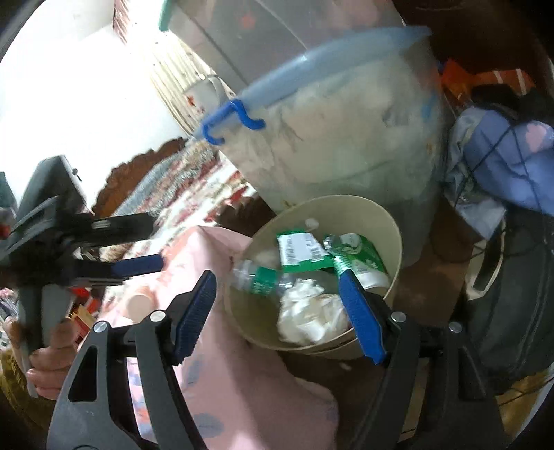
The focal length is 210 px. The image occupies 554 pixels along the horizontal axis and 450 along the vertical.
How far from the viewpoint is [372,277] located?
200mm

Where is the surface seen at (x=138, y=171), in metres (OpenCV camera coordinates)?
(-1.525, -0.571, 1.959)

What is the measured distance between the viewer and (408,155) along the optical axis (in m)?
0.214

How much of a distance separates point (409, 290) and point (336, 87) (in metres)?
0.354

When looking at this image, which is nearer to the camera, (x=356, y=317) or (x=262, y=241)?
(x=356, y=317)

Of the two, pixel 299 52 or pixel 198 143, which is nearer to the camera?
pixel 299 52

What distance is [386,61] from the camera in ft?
0.467

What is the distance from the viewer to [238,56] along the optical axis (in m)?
0.286

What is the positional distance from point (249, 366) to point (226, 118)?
0.308 m

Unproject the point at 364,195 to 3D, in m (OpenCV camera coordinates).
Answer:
(0.119, -0.038, 0.271)

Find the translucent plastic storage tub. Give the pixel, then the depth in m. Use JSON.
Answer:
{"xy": [346, 138], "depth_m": 0.220}

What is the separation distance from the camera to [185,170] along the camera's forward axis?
1440mm

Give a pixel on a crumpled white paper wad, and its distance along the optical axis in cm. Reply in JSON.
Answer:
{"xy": [312, 312], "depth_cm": 18.7}

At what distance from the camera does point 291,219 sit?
12.92 inches

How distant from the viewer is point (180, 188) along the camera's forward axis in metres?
1.410

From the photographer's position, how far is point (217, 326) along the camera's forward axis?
0.671ft

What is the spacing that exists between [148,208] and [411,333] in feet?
5.462

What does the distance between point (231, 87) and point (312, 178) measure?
0.254m

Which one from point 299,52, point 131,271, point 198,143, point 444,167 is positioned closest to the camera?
point 131,271
